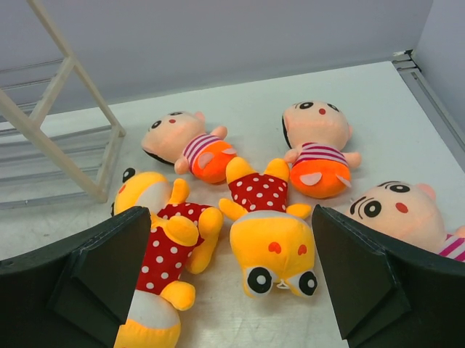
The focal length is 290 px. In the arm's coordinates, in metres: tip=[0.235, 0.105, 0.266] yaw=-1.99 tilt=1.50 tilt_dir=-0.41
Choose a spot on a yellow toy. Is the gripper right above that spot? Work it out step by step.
Yellow toy: at (178, 244)
Going straight down, the gripper lands at: (269, 310)
Gap right in the picture ≈ -0.097 m
Gap up in the picture ≈ 0.061 m
Picture right, in the arm's axes = (cos(yaw), sin(yaw)) = (cos(-1.99), sin(-1.99)) = (-0.407, -0.913)
Picture up, in the arm's axes = (-sin(yaw), cos(yaw)) = (0.913, -0.407)
Move = gap right * picture right + gap up * picture up = -0.097 * (-0.407, -0.913) + 0.061 * (0.913, -0.407) = (0.095, 0.064) m
Target = tip + move = (0.235, 0.105) + (0.095, 0.064) = (0.330, 0.169) m
Length of the move = sqrt(0.095^2 + 0.064^2) = 0.115 m
Lined up (within 0.02 m)? 0.115 >= 0.02, so no
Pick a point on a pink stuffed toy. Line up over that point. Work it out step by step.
Pink stuffed toy: at (176, 141)
Going straight down, the gripper lands at: (269, 310)
Gap right in the picture ≈ -0.129 m
Gap up in the picture ≈ 0.255 m
Picture right, in the arm's axes = (cos(yaw), sin(yaw)) = (cos(-1.99), sin(-1.99)) = (-0.407, -0.913)
Picture up, in the arm's axes = (-sin(yaw), cos(yaw)) = (0.913, -0.407)
Move = gap right * picture right + gap up * picture up = -0.129 * (-0.407, -0.913) + 0.255 * (0.913, -0.407) = (0.285, 0.014) m
Target = tip + move = (0.235, 0.105) + (0.285, 0.014) = (0.520, 0.119) m
Length of the move = sqrt(0.285^2 + 0.014^2) = 0.285 m
Lined up before the move (within 0.02 m)? 0.285 >= 0.02, so no
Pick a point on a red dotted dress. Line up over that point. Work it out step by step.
Red dotted dress: at (165, 257)
Going straight down, the gripper lands at: (269, 310)
Gap right in the picture ≈ -0.112 m
Gap up in the picture ≈ 0.045 m
Picture right, in the arm's axes = (cos(yaw), sin(yaw)) = (cos(-1.99), sin(-1.99)) = (-0.407, -0.913)
Picture up, in the arm's axes = (-sin(yaw), cos(yaw)) = (0.913, -0.407)
Move = gap right * picture right + gap up * picture up = -0.112 * (-0.407, -0.913) + 0.045 * (0.913, -0.407) = (0.087, 0.084) m
Target = tip + move = (0.235, 0.105) + (0.087, 0.084) = (0.322, 0.189) m
Length of the move = sqrt(0.087^2 + 0.084^2) = 0.121 m
Lined up before the move (within 0.02 m)? 0.121 >= 0.02, so no
